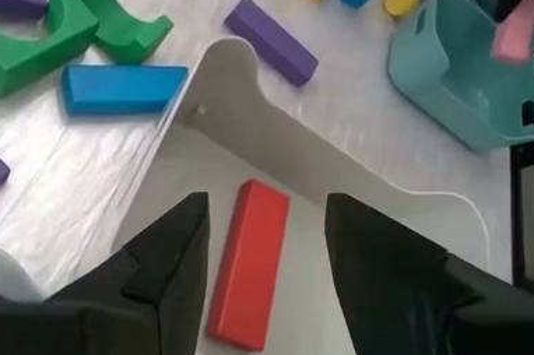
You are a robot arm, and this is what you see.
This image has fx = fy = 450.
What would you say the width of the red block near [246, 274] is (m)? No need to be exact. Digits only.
0.03

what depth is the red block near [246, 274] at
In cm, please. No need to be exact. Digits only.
24

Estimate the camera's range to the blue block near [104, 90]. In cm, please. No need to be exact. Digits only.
25

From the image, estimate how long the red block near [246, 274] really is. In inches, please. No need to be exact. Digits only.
4

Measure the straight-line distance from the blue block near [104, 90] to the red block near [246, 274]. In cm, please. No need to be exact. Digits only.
13

